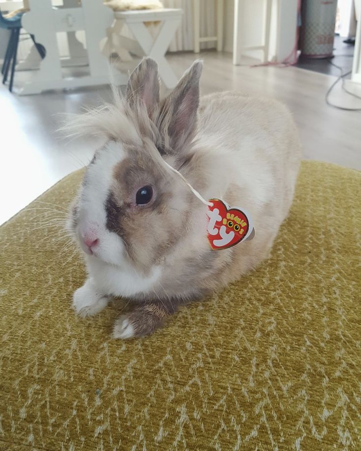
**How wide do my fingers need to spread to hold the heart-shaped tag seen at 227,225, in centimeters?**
4.4

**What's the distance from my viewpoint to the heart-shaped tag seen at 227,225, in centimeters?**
58.3

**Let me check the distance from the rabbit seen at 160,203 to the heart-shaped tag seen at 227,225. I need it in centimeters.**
7.1

